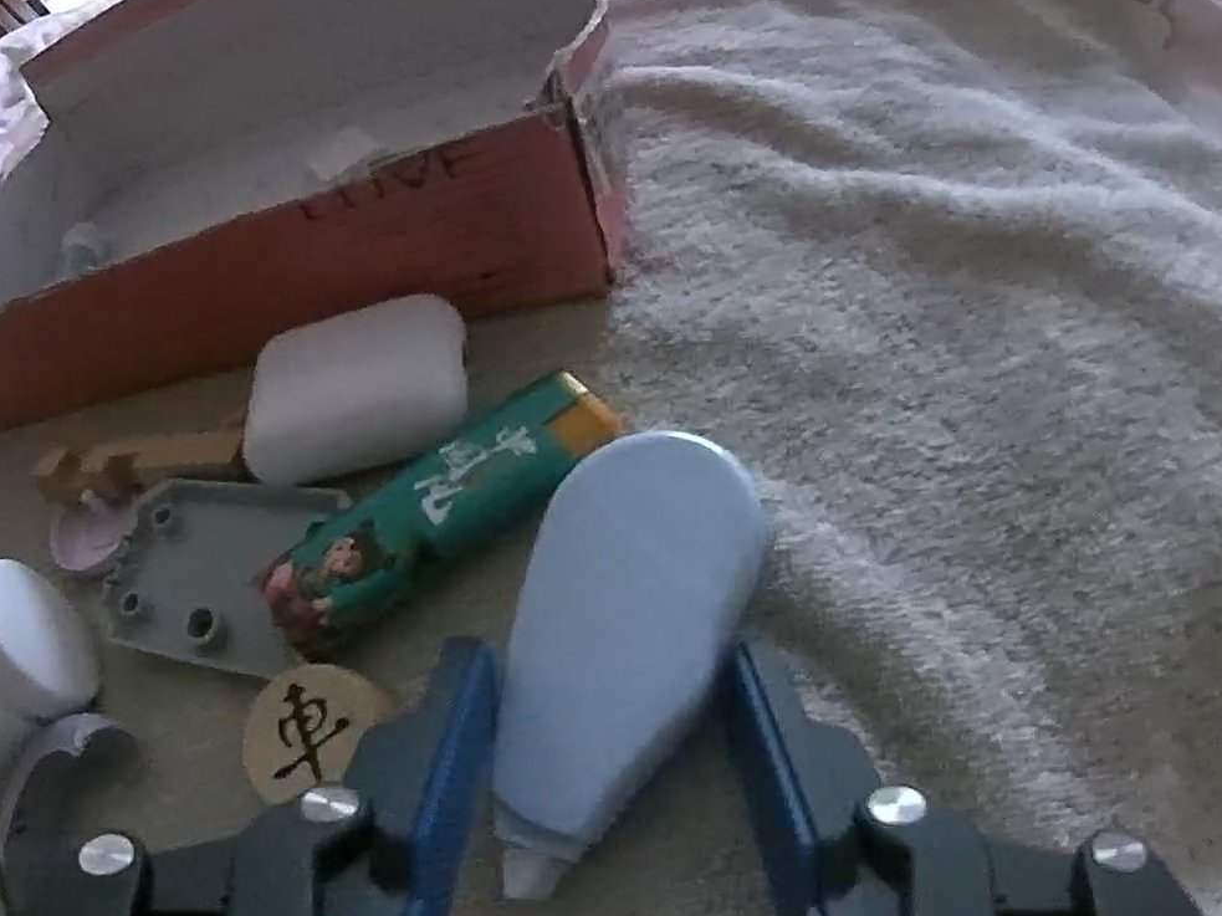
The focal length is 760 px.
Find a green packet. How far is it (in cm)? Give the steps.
Location: (480, 481)
Edges: (275, 621), (600, 400)
Apparent size = sqrt((600 - 275)^2 + (621 - 400)^2) = 393 px
Real size ≈ 7.8 cm
Depth = focal length * real size / apparent size = 760 * 7.8 / 393 = 15.1 cm
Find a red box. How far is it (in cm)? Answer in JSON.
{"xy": [356, 105], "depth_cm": 28.9}
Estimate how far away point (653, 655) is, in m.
0.117
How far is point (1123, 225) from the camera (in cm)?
14.9
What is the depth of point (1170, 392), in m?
0.125
